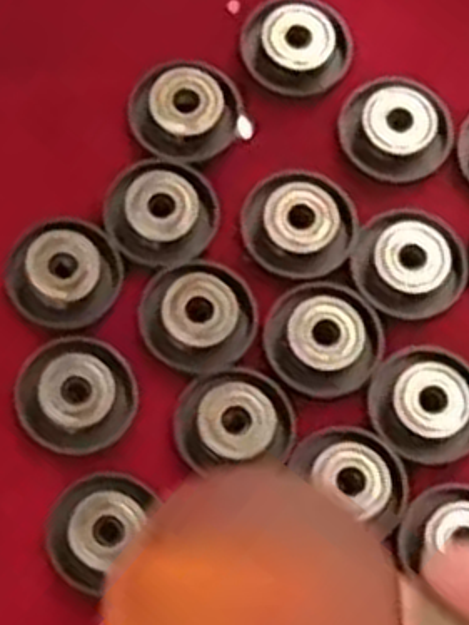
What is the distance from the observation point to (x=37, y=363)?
33.5cm

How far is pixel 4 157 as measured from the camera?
14.11 inches

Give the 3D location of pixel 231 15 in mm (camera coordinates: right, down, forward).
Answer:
(-2, -92, 387)

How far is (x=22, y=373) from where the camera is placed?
335 millimetres

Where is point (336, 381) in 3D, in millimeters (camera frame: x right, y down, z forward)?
(29, 20, 343)

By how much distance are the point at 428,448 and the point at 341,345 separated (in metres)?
0.038

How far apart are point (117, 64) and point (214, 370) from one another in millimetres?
103

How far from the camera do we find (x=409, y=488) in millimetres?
332

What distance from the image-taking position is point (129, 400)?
13.18 inches

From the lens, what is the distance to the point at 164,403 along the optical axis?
13.23 inches

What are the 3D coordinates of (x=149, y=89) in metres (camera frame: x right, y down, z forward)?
(-0.026, -0.066, 0.366)

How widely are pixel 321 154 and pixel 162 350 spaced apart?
0.078 metres

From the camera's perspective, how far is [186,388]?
0.339 metres

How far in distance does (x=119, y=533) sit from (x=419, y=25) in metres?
0.186

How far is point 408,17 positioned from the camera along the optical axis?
0.389m

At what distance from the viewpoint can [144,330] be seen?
34.3 cm

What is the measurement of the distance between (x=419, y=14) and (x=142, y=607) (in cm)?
24.1
